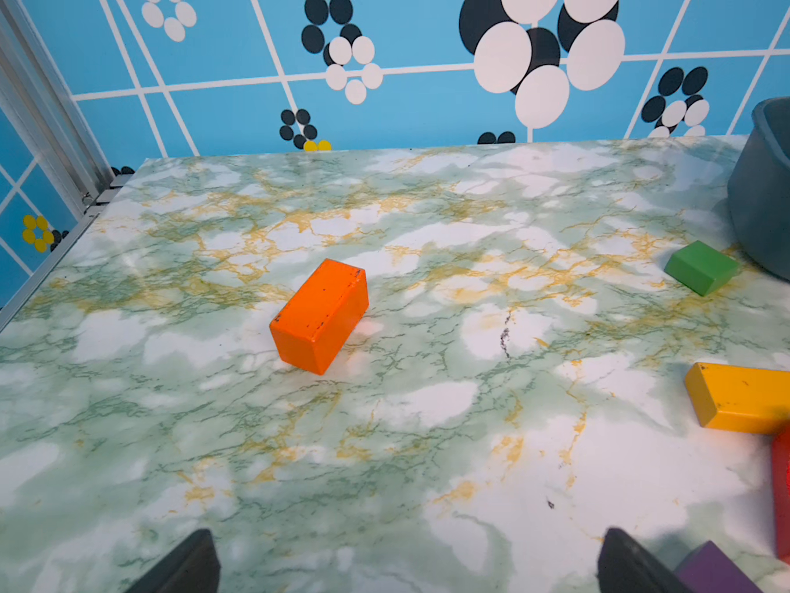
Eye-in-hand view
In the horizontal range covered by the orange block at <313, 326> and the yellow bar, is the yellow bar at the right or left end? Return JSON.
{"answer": "right"}
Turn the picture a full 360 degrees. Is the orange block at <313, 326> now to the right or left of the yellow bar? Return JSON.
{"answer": "left"}
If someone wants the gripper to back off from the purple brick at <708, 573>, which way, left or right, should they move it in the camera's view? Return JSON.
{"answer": "left"}
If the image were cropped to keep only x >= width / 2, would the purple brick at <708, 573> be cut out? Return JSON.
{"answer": "no"}
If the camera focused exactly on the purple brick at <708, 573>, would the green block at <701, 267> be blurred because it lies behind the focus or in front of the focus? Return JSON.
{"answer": "behind the focus"}
